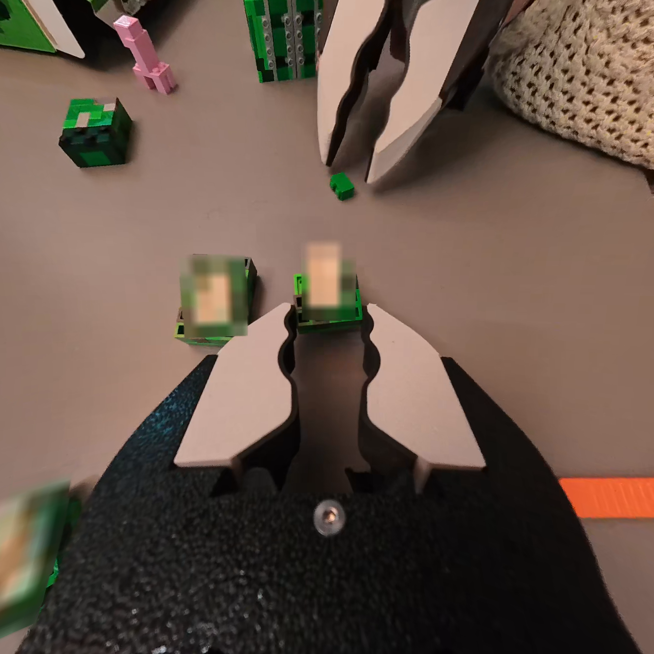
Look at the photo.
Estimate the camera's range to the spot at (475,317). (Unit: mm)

161 mm

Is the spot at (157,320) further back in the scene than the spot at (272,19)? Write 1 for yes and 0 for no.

0

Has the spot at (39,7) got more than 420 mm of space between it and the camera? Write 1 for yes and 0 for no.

0

